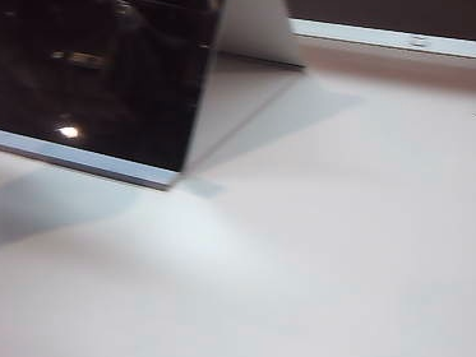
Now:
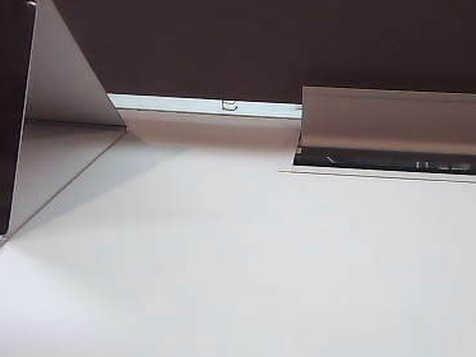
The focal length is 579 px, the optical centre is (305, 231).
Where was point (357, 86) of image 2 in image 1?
out of view
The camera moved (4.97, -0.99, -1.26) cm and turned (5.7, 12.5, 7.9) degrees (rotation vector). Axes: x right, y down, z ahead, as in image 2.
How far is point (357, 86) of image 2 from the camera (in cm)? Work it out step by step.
Same point in image 1: out of view, so can't triangulate
Depth by eye ≈ 66.4 cm
